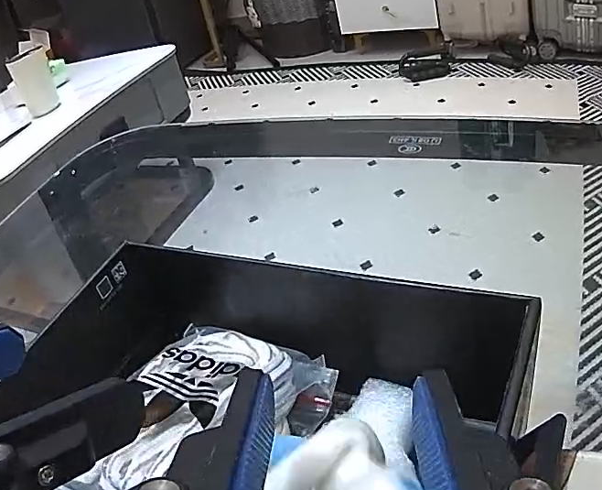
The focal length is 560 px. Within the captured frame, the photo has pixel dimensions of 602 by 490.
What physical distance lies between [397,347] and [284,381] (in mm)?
44

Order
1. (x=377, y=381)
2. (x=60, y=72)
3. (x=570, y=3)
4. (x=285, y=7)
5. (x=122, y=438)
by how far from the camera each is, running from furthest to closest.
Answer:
1. (x=285, y=7)
2. (x=570, y=3)
3. (x=60, y=72)
4. (x=377, y=381)
5. (x=122, y=438)

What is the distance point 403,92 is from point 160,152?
3.750 ft

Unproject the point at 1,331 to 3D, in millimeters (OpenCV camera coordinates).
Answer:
(-107, 30, 178)

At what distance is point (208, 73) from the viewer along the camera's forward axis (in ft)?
6.90

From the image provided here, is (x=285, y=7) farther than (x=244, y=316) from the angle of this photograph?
Yes

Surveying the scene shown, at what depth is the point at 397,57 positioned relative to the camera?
5.849ft

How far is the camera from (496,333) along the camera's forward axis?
177mm

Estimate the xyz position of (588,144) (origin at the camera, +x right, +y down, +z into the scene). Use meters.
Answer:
(0.221, -0.079, 0.390)

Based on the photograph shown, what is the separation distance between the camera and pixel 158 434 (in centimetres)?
17.8

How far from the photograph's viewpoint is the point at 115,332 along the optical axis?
238 millimetres

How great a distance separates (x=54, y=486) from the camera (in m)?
0.11

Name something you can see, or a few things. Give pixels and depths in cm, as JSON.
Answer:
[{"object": "box", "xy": [319, 315], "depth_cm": 21.2}, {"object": "foam", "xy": [379, 404], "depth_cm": 20.2}]

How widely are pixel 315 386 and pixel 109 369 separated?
91mm

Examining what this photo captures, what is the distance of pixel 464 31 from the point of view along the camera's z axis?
1.66 meters

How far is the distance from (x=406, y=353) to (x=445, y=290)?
3.9 cm

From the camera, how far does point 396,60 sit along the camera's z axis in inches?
69.66

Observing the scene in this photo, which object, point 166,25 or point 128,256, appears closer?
point 128,256
